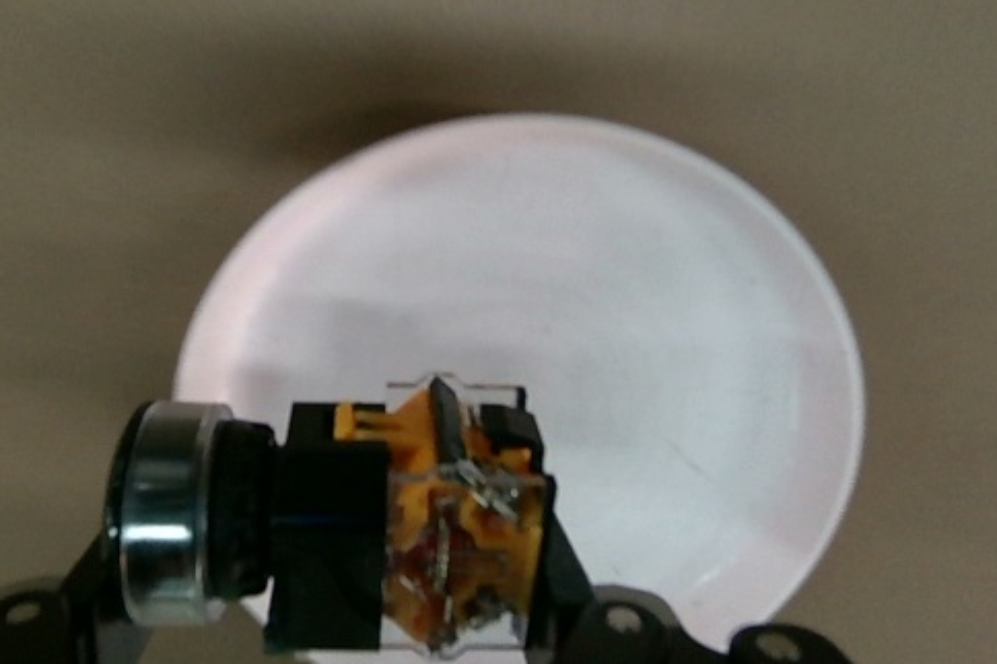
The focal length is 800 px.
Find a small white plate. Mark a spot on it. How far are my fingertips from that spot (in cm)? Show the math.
Where the fingertips would meet: pixel (345, 533), depth ≈ 16.4 cm
Small white plate: pixel (569, 258), depth ≈ 22.1 cm
Ahead = object depth - fingertip depth = 22.1 - 16.4 = 5.7 cm
Right of the fingertips ≈ 5.8 cm
Down from the fingertips ≈ -5.5 cm
Total distance = √(ahead² + right² + down²) = √(5.7² + 5.8² + (-5.5)²) = 9.8 cm
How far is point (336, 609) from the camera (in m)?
0.119
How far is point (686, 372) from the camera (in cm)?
23.0
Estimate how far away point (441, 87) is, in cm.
21.3
